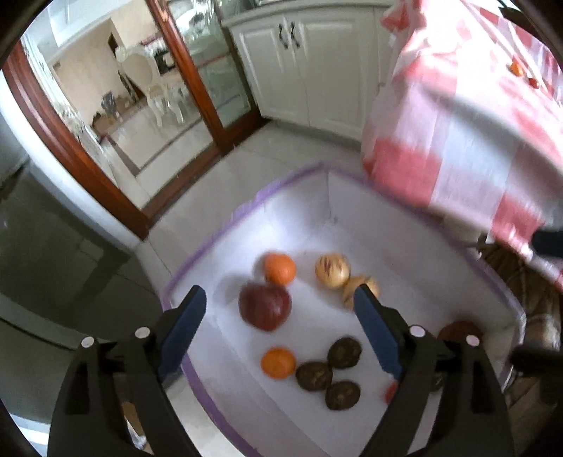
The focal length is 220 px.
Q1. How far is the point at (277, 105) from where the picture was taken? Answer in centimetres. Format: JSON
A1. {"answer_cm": 110.2}

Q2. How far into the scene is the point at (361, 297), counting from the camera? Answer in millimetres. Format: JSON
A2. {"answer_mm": 102}

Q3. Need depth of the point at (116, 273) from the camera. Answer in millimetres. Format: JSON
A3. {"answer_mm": 951}

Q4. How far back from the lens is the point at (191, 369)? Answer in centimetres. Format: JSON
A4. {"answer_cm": 15.4}

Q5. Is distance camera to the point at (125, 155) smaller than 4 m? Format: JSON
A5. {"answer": true}

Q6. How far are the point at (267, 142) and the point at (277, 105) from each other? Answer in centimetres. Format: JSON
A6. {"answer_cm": 24.7}

